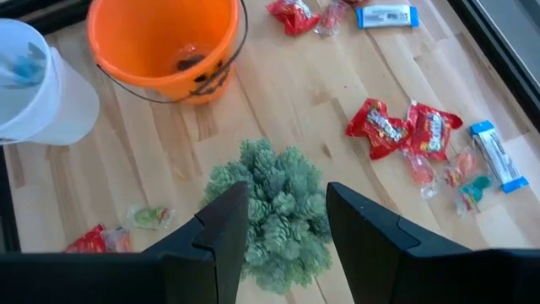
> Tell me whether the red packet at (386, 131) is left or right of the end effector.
right
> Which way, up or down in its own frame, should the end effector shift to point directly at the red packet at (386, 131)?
Down
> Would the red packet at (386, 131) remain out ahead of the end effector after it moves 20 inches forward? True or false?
False
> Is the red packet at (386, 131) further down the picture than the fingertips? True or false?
False
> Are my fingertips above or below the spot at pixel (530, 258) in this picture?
Above
